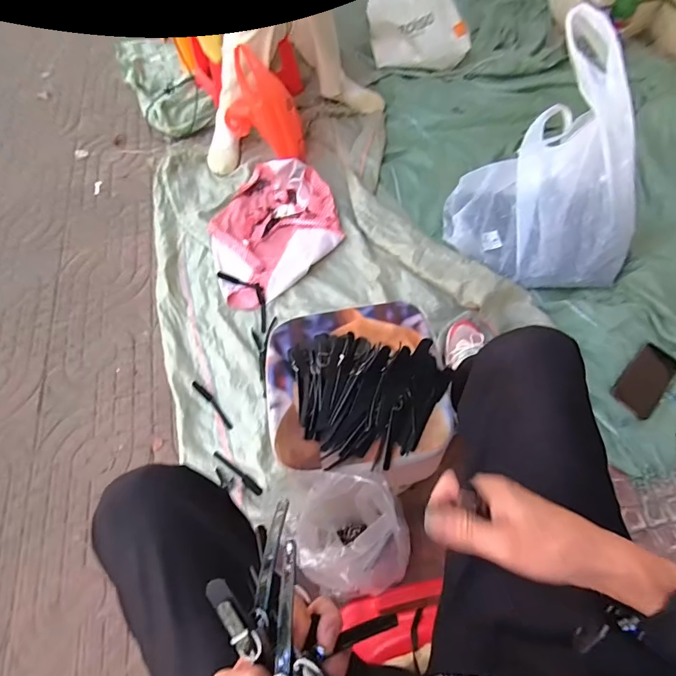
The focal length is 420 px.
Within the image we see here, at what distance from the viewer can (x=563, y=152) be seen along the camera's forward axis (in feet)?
3.094

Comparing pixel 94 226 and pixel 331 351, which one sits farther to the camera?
pixel 94 226

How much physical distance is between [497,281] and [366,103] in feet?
2.925

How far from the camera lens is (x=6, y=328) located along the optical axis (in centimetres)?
109.1

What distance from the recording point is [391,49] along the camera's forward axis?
1.459m

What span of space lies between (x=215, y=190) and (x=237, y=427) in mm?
770

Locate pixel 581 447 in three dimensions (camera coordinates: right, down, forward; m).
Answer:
(0.233, 0.105, 0.405)

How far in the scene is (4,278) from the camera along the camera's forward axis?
3.850ft

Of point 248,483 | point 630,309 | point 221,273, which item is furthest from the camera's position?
point 221,273

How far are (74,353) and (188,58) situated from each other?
43.19 inches

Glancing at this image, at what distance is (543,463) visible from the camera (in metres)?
0.412

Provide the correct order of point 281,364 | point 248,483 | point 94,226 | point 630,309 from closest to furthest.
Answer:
point 281,364 → point 248,483 → point 630,309 → point 94,226

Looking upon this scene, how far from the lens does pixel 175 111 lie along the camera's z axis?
150.1 centimetres

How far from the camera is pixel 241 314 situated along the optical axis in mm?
1033

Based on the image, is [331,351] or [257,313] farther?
[257,313]

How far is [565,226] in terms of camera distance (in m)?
0.916

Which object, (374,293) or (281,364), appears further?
(374,293)

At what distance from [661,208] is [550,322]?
1.690 feet

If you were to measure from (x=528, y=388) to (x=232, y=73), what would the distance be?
1179 mm

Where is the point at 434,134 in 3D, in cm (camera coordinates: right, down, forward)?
(30.8, -64.7, 134.0)

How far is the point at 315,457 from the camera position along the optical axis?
0.587m

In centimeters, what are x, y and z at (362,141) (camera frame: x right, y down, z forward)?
(7.4, -58.4, 125.7)

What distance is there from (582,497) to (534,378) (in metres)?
0.117
